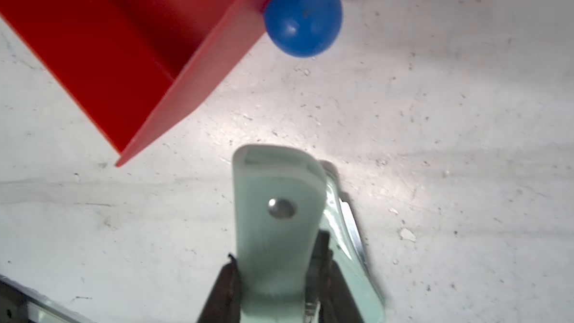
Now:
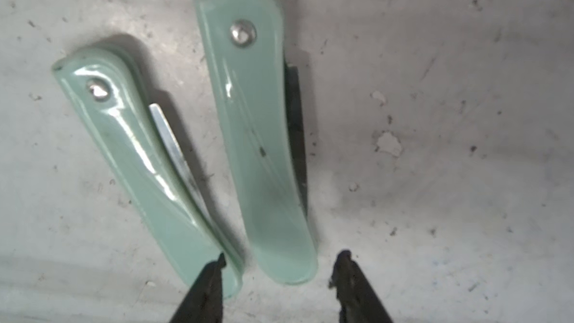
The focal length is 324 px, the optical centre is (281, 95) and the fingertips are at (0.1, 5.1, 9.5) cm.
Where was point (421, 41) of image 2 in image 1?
[406, 182]
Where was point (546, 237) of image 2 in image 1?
[528, 284]
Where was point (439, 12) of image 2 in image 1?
[409, 168]
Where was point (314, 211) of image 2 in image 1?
[377, 278]
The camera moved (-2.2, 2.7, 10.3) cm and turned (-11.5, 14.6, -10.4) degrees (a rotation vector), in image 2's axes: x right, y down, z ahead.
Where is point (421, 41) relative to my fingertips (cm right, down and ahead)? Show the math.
In image 1: (406, 182)
Lens distortion: small
Corrected for the turn = (406, 182) rotated by (11.5, -14.6, 10.4) degrees = (305, 124)
Parallax in x = 305 − 421 = -116 px
Pixels from centre = 305 − 281 = 24 px
Depth = (focal length × move right − pixels from centre × move ahead) ÷ parallax = (324 × (-2.2) − 24 × 10.3) ÷ (-116) = (-712.8 − 247.2) ÷ (-116) = -960 ÷ (-116) = 8.3 cm
Right of the camera = (x − centre x) × depth ÷ focal length = (421 − 281) × 8.3 ÷ 324 = 3.6 cm
Down from the camera = (y − centre y) × depth ÷ focal length = (41 − 95) × 8.3 ÷ 324 = -1.4 cm
Offset = (right, down, depth) − fingertips = (3.6, -1.4, 8.3) − (0.1, 5.1, 9.5) = (3.5, -6.5, -1.2) cm
Would closing now pinch that exact spot? no
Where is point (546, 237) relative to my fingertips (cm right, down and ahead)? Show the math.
In image 1: (528, 284)
Lens distortion: small
Corrected for the turn = (528, 284) rotated by (11.5, -14.6, 10.4) degrees = (378, 214)
Parallax in x = 378 − 546 = -168 px
Pixels from centre = 378 − 281 = 97 px
Depth = (focal length × move right − pixels from centre × move ahead) ÷ parallax = (324 × (-2.2) − 97 × 10.3) ÷ (-168) = (-712.8 − 999.1) ÷ (-168) = -1711.9 ÷ (-168) = 10.2 cm
Right of the camera ≈ 8.4 cm
Down from the camera ≈ 4.2 cm
Offset = (right, down, depth) − fingertips = (8.4, 4.2, 10.2) − (0.1, 5.1, 9.5) = (8.3, -0.9, 0.7) cm
Would closing now pinch that exact spot? no
